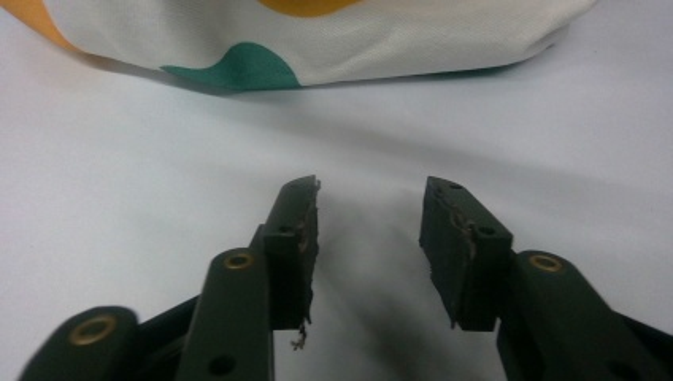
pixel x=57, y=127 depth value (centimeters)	14.7
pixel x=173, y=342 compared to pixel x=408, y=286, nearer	pixel x=173, y=342
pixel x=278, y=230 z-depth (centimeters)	7.2
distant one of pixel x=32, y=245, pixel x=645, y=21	pixel x=645, y=21
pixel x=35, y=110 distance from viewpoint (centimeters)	15.3
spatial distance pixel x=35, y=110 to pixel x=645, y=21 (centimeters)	30.1
